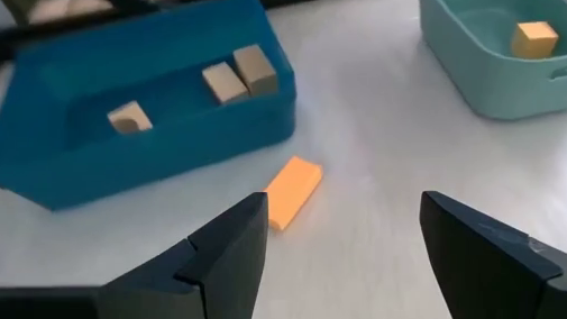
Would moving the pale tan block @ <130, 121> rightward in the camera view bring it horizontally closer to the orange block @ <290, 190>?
yes
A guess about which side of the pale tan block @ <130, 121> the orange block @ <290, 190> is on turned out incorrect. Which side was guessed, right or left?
left
